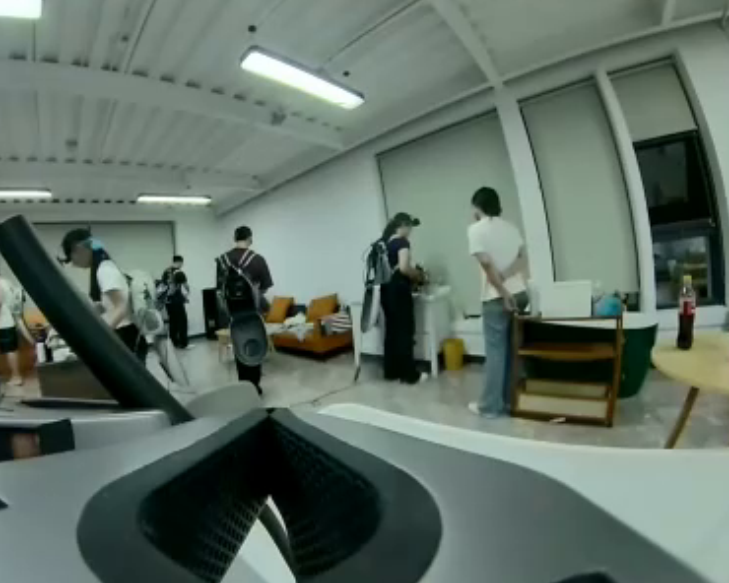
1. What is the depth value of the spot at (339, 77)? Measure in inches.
91.6 inches
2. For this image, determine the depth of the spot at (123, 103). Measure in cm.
173.5 centimetres
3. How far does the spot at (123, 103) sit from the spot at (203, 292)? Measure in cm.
345.7 centimetres
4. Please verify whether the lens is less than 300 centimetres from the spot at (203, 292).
No
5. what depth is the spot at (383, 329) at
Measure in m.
3.191 metres
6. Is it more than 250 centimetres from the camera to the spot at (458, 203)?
Yes
